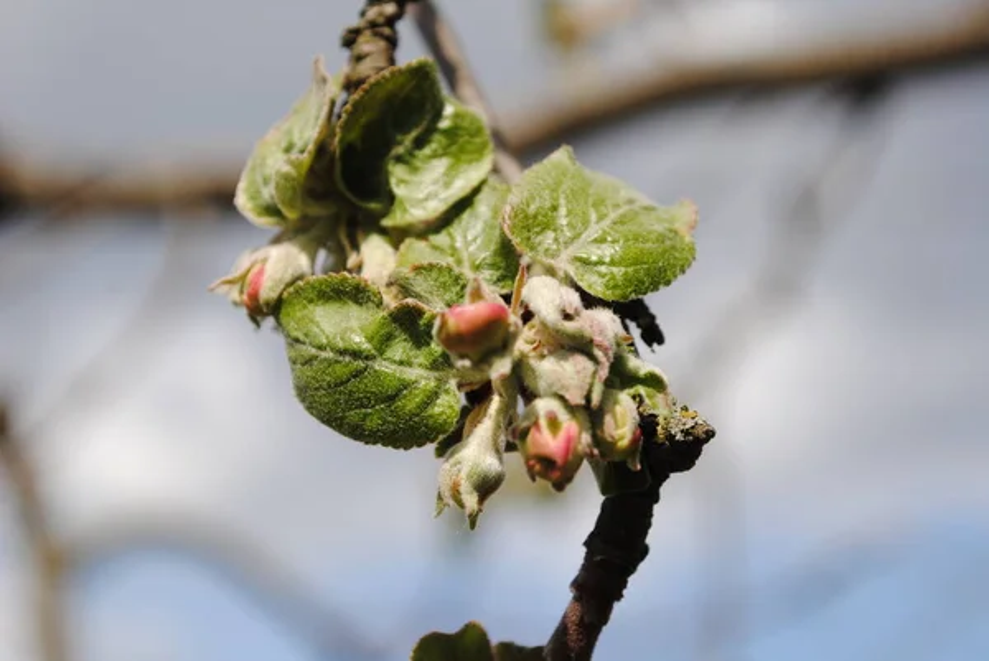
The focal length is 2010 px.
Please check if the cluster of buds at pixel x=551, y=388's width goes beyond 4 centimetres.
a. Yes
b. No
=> b
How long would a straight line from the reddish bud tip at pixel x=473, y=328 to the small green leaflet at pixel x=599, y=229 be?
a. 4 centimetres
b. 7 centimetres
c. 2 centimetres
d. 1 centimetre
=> a
